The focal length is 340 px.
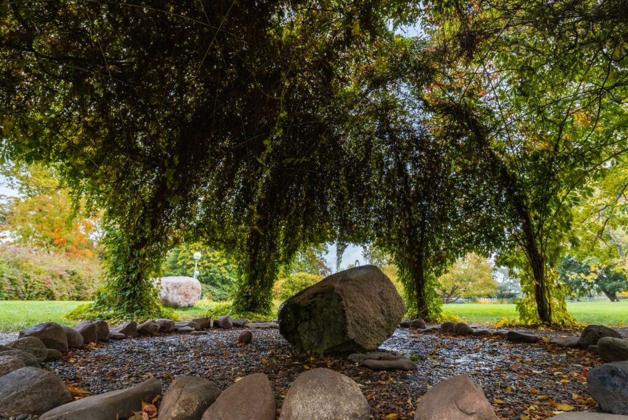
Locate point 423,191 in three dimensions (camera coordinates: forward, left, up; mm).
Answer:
(5480, -1768, 302)

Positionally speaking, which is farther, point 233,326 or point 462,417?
point 233,326

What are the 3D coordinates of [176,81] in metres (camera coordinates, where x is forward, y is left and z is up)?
(3.09, 1.25, 1.17)

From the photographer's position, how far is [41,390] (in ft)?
6.99

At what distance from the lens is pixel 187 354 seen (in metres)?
3.51

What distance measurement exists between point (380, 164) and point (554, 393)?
339 centimetres

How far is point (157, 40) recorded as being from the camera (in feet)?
9.15

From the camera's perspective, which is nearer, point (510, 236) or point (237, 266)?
point (510, 236)

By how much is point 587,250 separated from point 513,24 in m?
4.81

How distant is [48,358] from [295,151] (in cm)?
326

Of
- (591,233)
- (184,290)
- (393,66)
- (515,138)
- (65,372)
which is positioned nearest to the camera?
(65,372)

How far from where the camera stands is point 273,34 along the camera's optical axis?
295 cm

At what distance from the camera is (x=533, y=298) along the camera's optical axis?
5562 mm

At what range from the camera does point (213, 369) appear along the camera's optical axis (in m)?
2.98

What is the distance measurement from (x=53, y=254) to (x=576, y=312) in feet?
58.3

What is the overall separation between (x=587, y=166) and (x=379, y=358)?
3.82 meters

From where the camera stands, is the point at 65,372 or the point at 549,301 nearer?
the point at 65,372

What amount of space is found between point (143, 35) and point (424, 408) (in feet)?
10.8

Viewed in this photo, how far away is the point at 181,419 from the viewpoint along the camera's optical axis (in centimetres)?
195

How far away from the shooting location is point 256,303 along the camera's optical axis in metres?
7.14

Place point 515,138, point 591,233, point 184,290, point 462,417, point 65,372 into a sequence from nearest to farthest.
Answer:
point 462,417, point 65,372, point 515,138, point 591,233, point 184,290

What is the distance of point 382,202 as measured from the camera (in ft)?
17.7

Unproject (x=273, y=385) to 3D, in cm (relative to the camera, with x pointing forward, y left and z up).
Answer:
(260, 31, -134)
